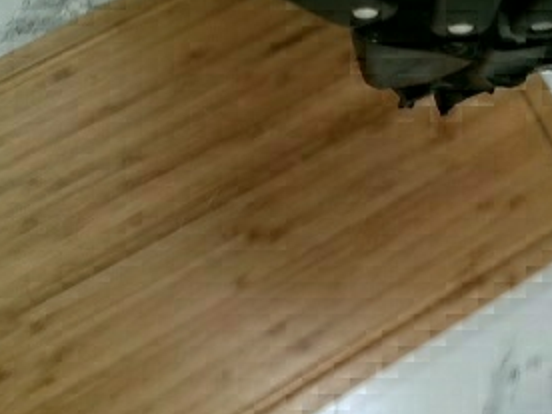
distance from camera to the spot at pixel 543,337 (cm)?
approximately 37.6 cm
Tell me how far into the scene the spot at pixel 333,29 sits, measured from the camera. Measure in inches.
approximately 16.6 in
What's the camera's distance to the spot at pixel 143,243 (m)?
approximately 0.387 m
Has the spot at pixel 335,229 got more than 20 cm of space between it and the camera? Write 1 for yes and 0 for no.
1
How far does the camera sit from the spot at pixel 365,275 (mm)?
approximately 378 mm
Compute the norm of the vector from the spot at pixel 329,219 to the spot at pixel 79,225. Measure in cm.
approximately 15.5 cm
